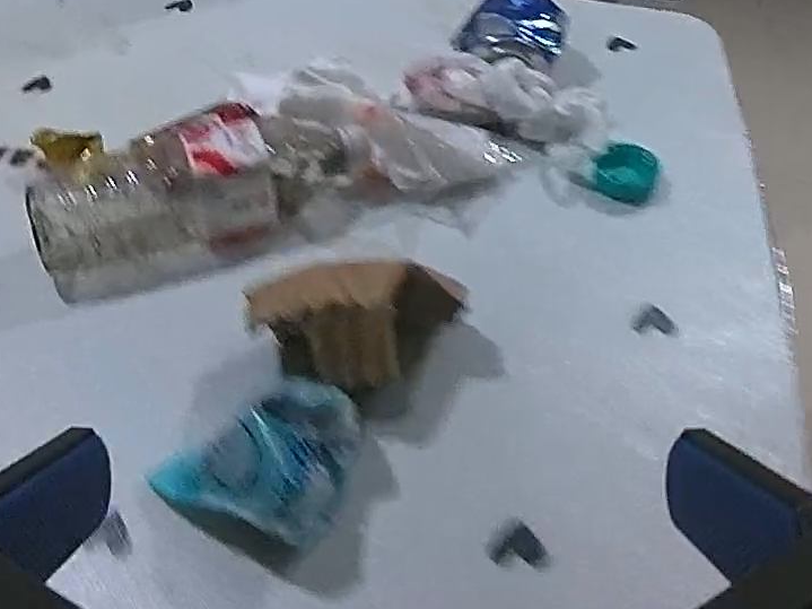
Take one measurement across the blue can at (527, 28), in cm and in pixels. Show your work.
True size ≈ 7.8 cm
Opposite edges: (470, 16), (564, 36)
Size in pixels = sqrt((564 - 470)^2 + (36 - 16)^2) = 96 px
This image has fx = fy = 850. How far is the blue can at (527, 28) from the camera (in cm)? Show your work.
Depth = focal length * true size / size in pixels = 850 * 7.8 / 96 = 69.1 cm
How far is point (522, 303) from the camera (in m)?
0.506
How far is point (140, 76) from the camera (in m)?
0.697
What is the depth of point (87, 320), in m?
0.493
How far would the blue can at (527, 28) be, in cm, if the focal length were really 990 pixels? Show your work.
Depth = focal length * true size / size in pixels = 990 * 7.8 / 96 = 80.4 cm
